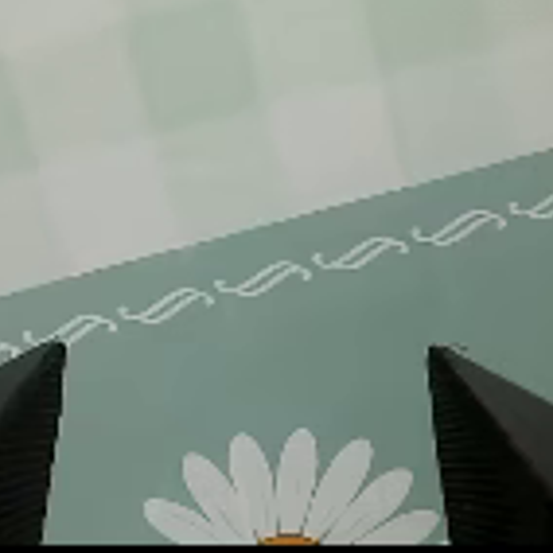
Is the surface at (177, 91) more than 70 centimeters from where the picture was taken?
No
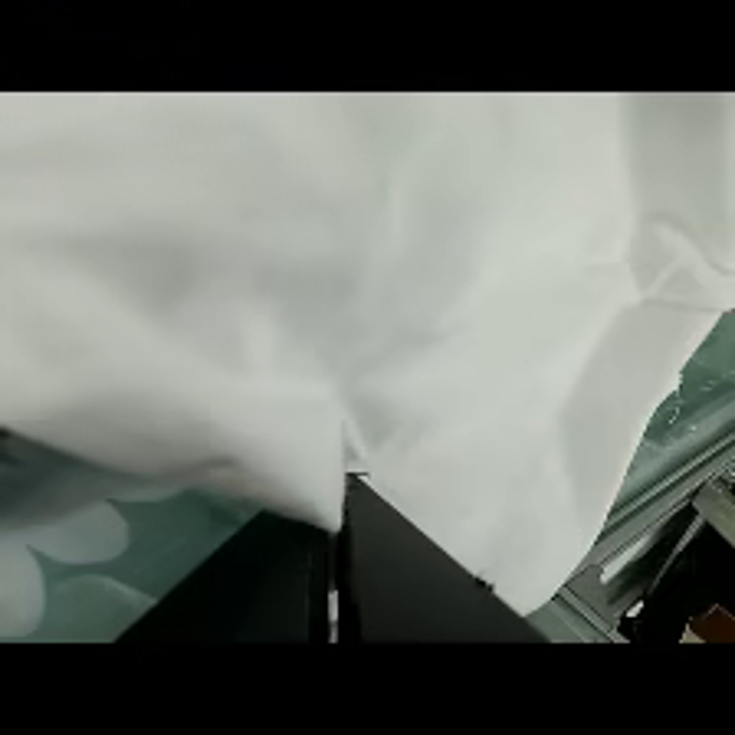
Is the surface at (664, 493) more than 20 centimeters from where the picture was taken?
Yes
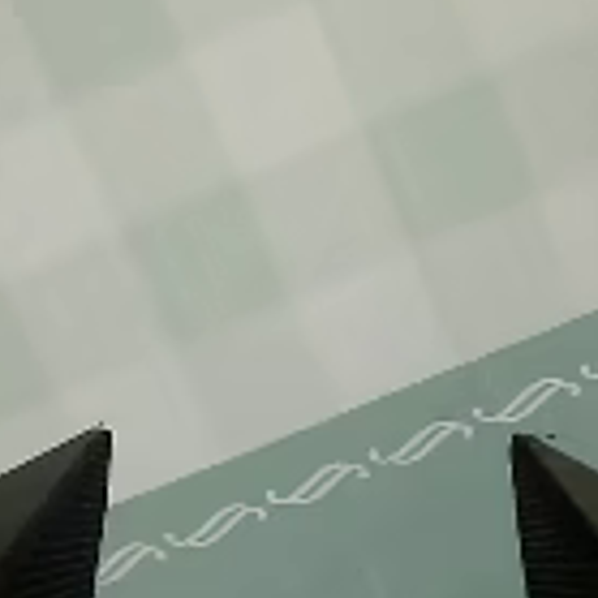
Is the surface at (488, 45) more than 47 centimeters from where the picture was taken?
No
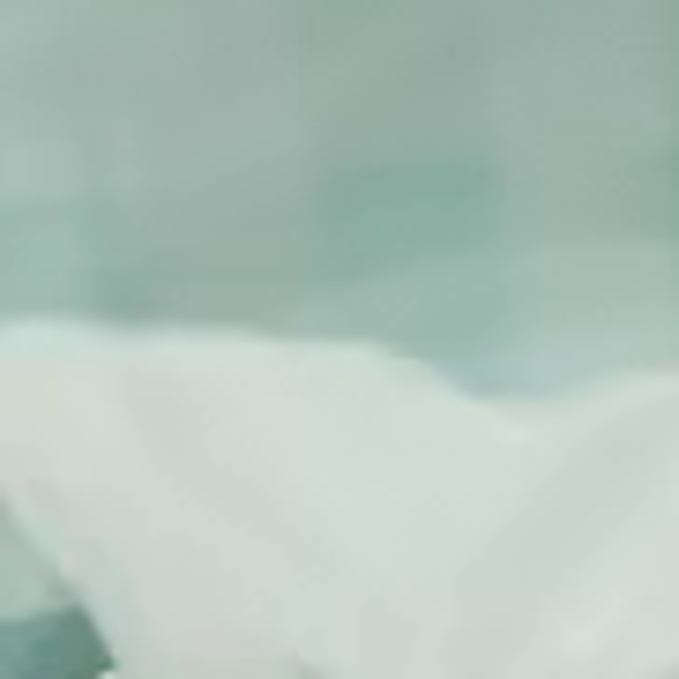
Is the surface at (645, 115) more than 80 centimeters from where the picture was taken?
No
